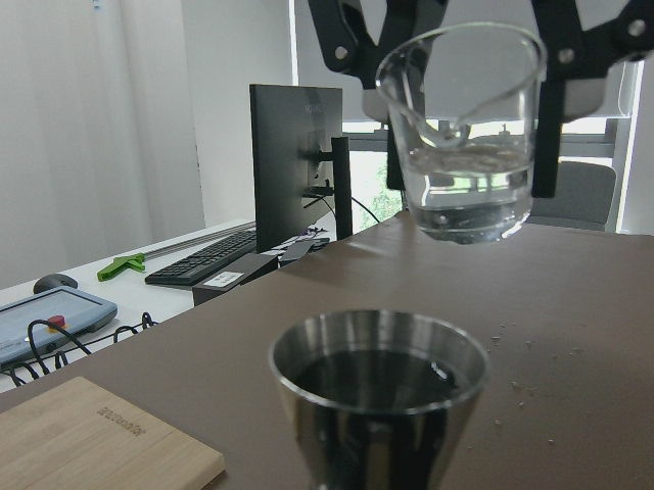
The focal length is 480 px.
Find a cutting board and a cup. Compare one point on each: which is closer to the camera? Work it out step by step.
Cutting board: at (76, 436), depth: about 44.6 cm
Cup: at (457, 86), depth: about 15.6 cm
Depths: 15.6 < 44.6
Closer: cup
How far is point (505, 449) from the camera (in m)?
0.433
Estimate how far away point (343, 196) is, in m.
1.128
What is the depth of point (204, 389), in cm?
54.3
